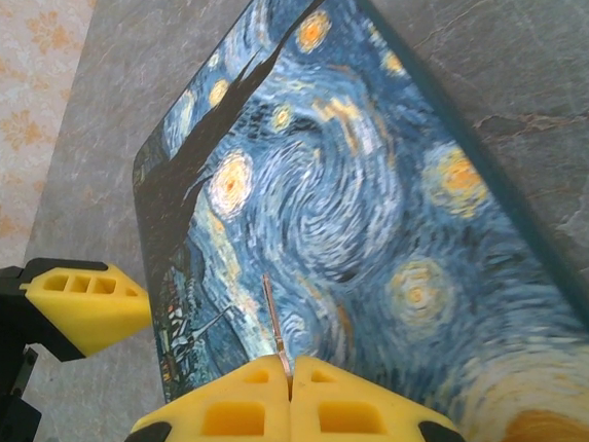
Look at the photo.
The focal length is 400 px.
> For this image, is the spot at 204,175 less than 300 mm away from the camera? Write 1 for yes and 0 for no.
1
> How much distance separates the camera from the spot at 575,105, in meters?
0.138 m.
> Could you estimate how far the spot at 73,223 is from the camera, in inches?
17.5 in.
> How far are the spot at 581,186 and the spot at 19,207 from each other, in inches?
26.6 in.
